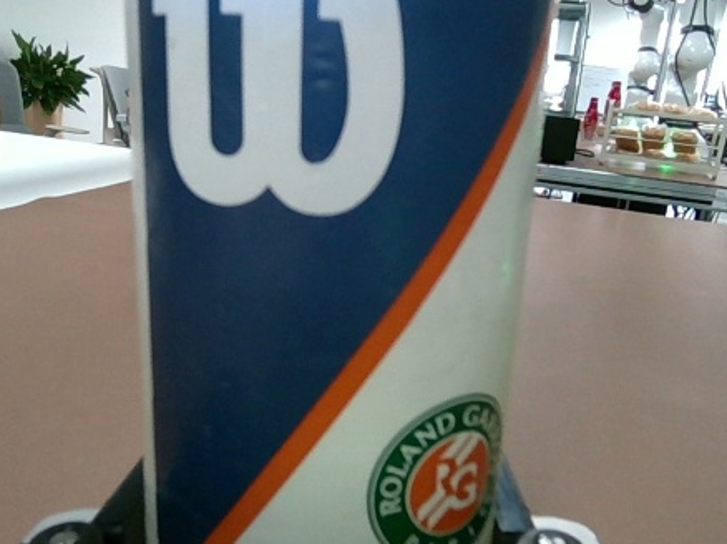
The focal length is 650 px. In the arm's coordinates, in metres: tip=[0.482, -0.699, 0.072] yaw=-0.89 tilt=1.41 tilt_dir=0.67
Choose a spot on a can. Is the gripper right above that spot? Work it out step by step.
Can: pixel (341, 5)
Where the gripper would land: below the image
Error right in the image ≈ -0.002 m
Error up in the image ≈ -0.071 m (measured parallel to the ground, though from here the point appears above the landing spot)
Image right, in the arm's axes = (cos(yaw), sin(yaw)) = (cos(-0.89), sin(-0.89)) = (0.629, -0.777)
Image up, in the arm's axes = (-sin(yaw), cos(yaw)) = (0.777, 0.629)
Move = error right × image right + error up × image up = -0.002 × (0.629, -0.777) + (-0.071) × (0.777, 0.629) = (-0.056, -0.043) m
Target = tip + move = (0.482, -0.699) + (-0.056, -0.043) = (0.426, -0.742) m
Distance to move = √((-0.056)² + (-0.043)²) = 0.071 m
Lined up (within 0.02 m)? 0.071 ≥ 0.02, so no
